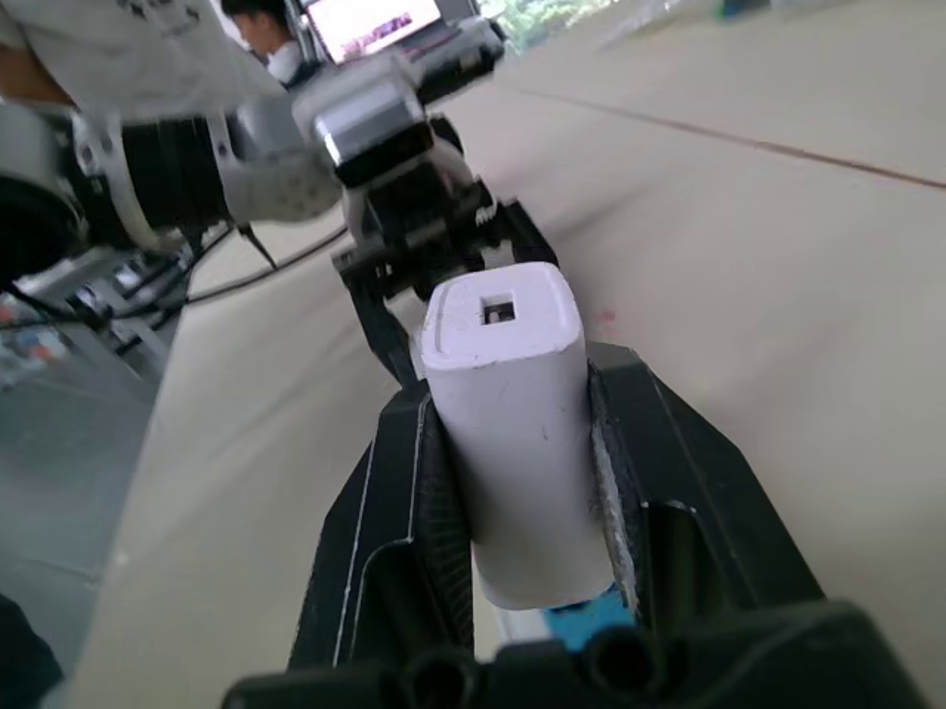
Width of the white charger please.
0.7 inches.
How long is it, the white charger?
2.1 inches.
